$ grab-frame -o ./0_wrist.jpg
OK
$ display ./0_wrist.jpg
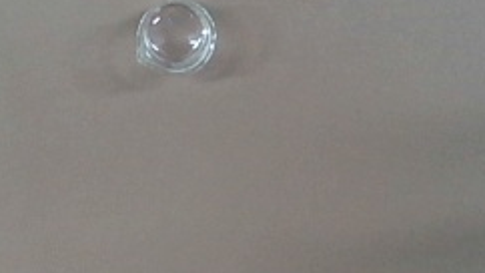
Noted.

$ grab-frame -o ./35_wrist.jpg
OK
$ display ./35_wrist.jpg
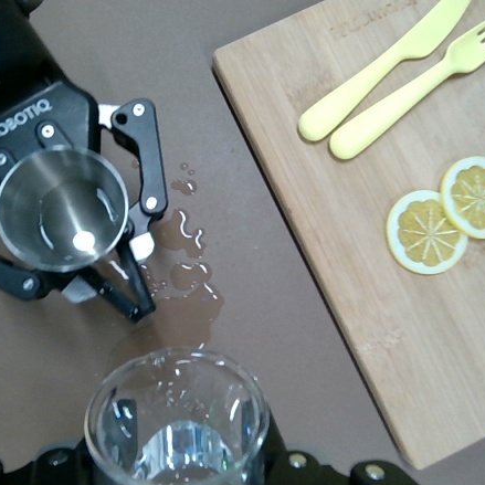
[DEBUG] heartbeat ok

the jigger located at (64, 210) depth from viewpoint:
7.0 inches
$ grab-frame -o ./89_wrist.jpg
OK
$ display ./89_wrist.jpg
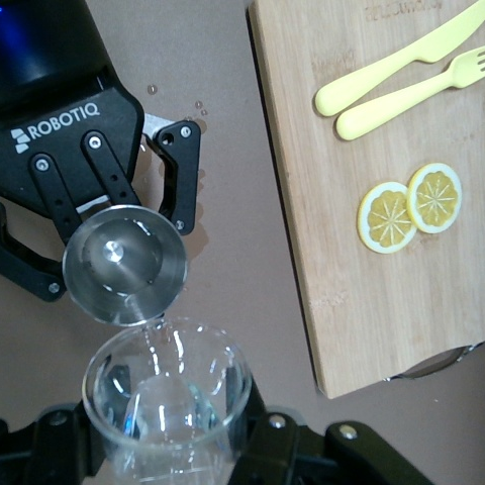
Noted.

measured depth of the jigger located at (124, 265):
5.8 inches
